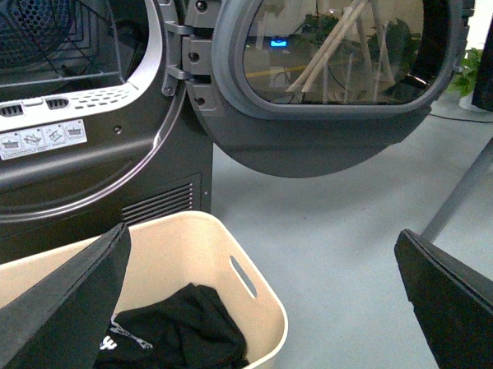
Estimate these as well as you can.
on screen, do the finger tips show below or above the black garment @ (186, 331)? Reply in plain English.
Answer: In the 2D image, the finger tips are above the black garment @ (186, 331).
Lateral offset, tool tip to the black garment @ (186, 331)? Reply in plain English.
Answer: Best guess: 69 mm to the left.
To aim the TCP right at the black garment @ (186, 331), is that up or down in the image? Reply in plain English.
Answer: It's down.
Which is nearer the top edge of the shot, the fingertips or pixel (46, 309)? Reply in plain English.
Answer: The fingertips are nearer the top of the shot than pixel (46, 309).
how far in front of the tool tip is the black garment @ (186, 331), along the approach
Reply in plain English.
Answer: Estimated 211 mm.
